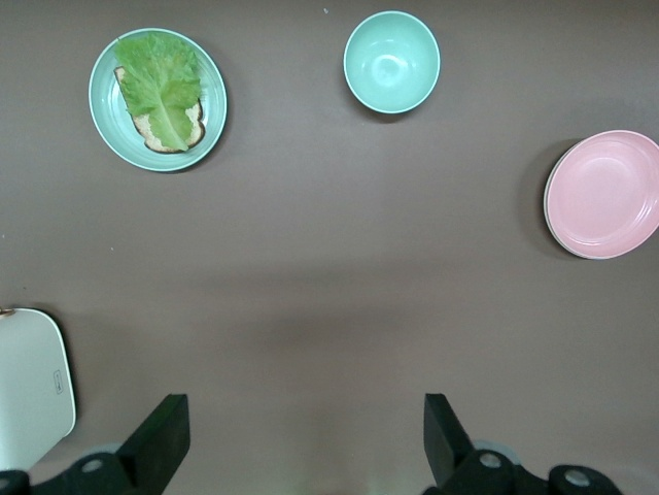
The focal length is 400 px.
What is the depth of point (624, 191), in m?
0.631
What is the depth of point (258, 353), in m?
0.674
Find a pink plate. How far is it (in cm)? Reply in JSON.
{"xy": [602, 193], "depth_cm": 63.1}
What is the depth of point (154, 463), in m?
0.122
